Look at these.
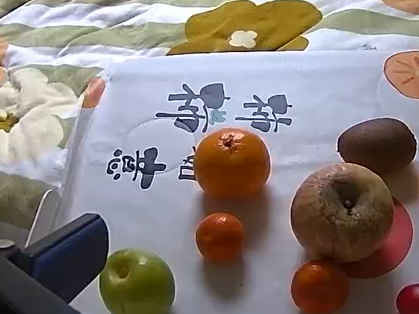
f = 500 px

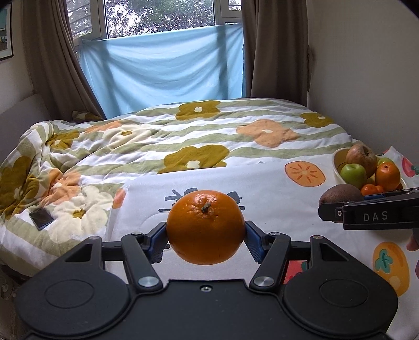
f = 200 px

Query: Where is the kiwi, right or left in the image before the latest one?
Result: right
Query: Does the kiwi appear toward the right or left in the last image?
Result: right
